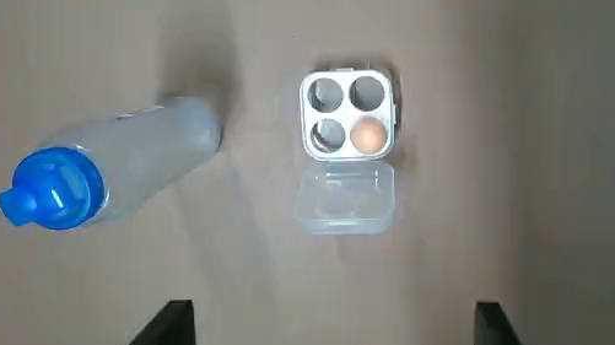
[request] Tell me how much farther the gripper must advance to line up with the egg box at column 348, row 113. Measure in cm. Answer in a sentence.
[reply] The axial distance from the jaws to the egg box at column 348, row 113 is 39.7 cm.
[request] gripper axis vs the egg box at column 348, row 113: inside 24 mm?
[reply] nope
